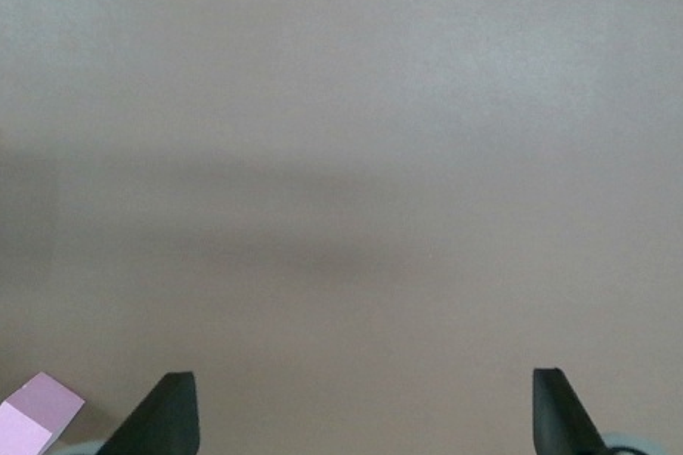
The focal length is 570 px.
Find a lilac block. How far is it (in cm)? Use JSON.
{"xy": [34, 417], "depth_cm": 58.1}
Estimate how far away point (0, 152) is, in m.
0.611
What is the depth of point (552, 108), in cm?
60.4
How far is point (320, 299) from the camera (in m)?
0.629
